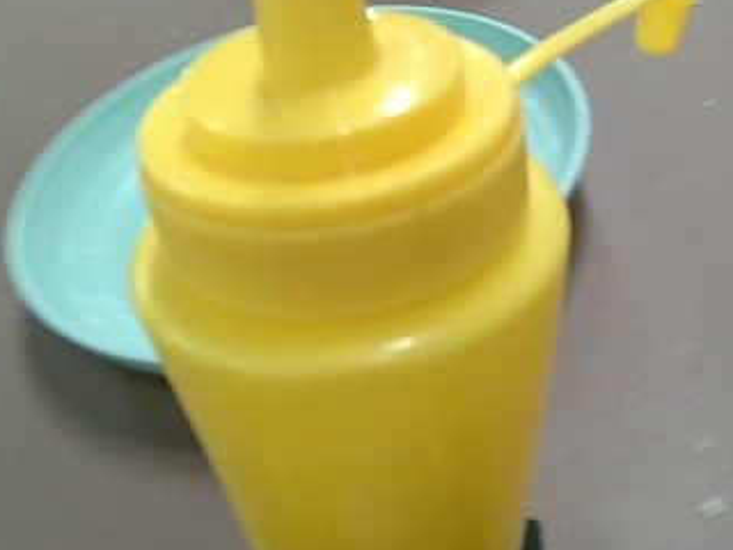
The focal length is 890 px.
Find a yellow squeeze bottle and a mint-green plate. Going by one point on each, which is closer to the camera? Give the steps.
Yellow squeeze bottle: at (349, 266), depth: about 6.5 cm
Mint-green plate: at (79, 211), depth: about 31.8 cm
Compare the depths: 6.5 < 31.8
Answer: yellow squeeze bottle
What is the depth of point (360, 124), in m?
0.063
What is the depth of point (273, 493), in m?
0.078
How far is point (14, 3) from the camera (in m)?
0.502
